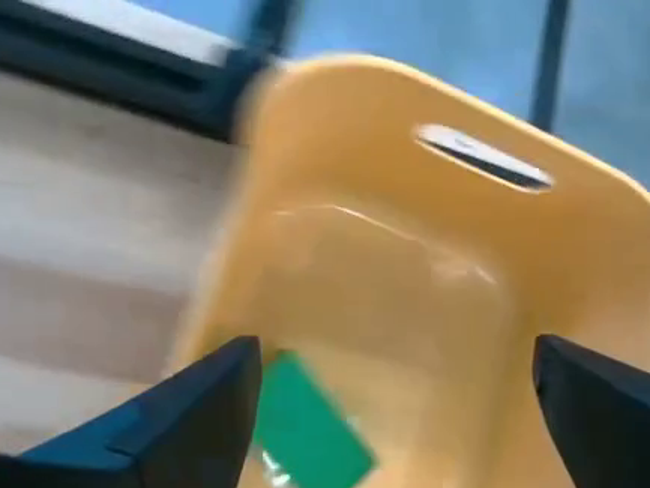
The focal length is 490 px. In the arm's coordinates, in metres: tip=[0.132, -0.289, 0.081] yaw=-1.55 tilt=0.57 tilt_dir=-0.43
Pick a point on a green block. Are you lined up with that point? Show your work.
Green block: pixel (309, 428)
Where the gripper would land: (324, 351)
Gap right in the image ≈ -0.010 m
Gap up in the image ≈ -0.026 m
Image right, in the arm's axes = (cos(yaw), sin(yaw)) = (cos(-1.55), sin(-1.55)) = (0.021, -1.000)
Image up, in the arm's axes = (-sin(yaw), cos(yaw)) = (1.000, 0.021)
Move = gap right × image right + gap up × image up = -0.010 × (0.021, -1.000) + (-0.026) × (1.000, 0.021) = (-0.026, 0.009) m
Target = tip + move = (0.132, -0.289) + (-0.026, 0.009) = (0.106, -0.280) m
Length of the move = √((-0.026)² + 0.009²) = 0.028 m
Lined up (within 0.02 m)? 0.028 ≥ 0.02, so no
